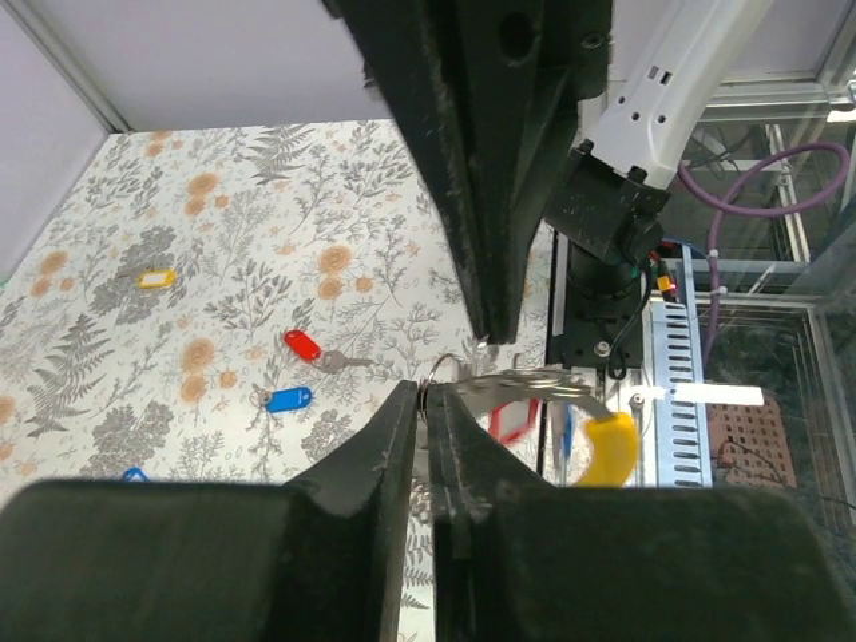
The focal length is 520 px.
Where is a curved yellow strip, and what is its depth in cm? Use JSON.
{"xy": [613, 435], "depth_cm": 18.7}
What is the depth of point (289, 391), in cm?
51.2
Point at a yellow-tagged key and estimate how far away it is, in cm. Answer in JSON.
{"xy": [155, 277], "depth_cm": 63.6}
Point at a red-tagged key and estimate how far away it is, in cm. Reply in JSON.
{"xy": [296, 340], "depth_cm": 53.7}
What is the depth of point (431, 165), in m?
0.13
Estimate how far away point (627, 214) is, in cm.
38.4
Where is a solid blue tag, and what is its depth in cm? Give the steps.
Position in the image: (296, 397)
Endpoints: (269, 403), (310, 396)
Span in the image = √((310 − 269)² + (403 − 396)²) = 42 px
Physical span ≈ 4.1 cm
Distance = focal length × physical span / span in the image = 520 × 4.1 / 42 = 50.8 cm
